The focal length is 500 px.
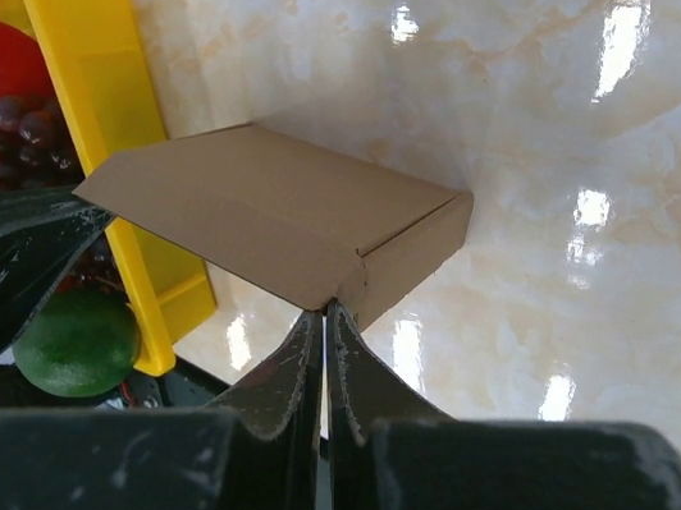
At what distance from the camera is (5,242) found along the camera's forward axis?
0.191 meters

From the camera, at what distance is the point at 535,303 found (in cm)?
21.3

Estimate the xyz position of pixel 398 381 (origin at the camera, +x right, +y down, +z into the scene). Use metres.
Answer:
(0.010, 0.023, 0.090)

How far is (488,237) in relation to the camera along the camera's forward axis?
0.213 metres

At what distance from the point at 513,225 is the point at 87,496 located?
196 millimetres

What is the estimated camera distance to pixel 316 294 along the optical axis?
144mm

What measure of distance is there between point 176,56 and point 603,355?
0.267m

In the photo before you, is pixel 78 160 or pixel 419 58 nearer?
pixel 419 58

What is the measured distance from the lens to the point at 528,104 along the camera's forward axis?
0.596 ft

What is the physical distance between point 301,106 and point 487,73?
0.095 m

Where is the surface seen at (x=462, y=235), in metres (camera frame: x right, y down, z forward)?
(0.053, -0.008, 0.216)

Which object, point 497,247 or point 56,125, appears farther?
point 56,125

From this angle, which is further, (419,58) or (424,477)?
(419,58)

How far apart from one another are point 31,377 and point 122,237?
0.101 meters

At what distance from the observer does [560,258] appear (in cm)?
19.8

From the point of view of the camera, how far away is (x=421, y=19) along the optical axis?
0.630ft

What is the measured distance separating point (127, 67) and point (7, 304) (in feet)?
0.504

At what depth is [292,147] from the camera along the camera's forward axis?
243 millimetres

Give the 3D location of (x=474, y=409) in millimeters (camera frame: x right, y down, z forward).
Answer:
(68, 79, 258)

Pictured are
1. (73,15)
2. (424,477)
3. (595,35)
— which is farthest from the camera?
(73,15)

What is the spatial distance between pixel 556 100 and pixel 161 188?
147 millimetres

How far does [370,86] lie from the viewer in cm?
21.7

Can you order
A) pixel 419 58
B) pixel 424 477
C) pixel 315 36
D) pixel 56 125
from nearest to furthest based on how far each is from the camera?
1. pixel 424 477
2. pixel 419 58
3. pixel 315 36
4. pixel 56 125
